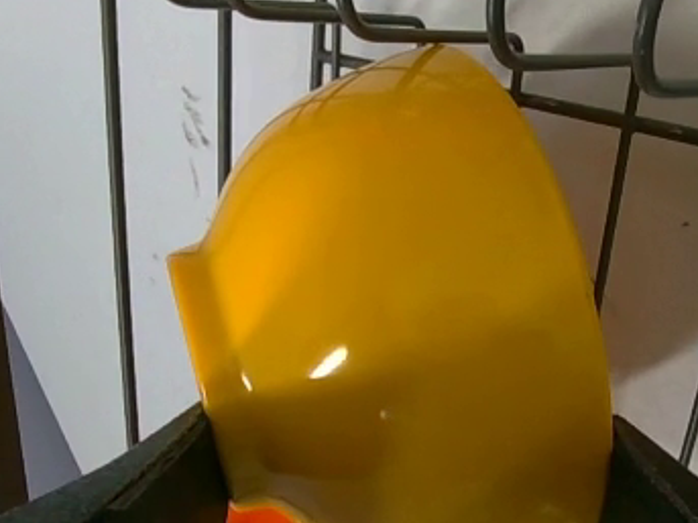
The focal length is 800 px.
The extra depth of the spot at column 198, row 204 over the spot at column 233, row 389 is twenty-one centimetres.
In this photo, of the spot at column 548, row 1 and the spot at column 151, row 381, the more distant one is the spot at column 151, row 381.
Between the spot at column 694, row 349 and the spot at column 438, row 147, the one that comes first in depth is the spot at column 438, row 147.
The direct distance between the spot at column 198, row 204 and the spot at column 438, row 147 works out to twenty-two centimetres.
